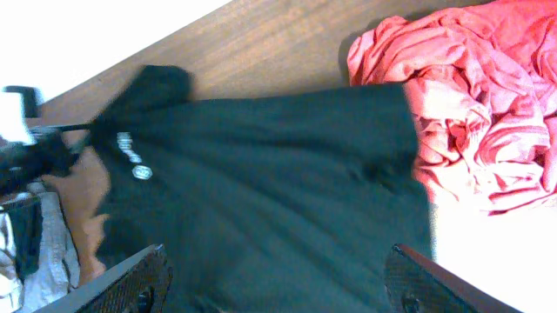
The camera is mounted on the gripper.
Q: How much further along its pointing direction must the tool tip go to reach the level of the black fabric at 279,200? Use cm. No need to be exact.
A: 28 cm.
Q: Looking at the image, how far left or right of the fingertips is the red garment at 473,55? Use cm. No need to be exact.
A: Right: 27 cm.
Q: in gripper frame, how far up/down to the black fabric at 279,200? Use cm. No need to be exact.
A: Down: 16 cm.
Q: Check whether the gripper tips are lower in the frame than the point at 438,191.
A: Yes.
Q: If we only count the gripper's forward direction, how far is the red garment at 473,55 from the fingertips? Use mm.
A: 337 mm.
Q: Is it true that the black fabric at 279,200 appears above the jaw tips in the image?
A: Yes.
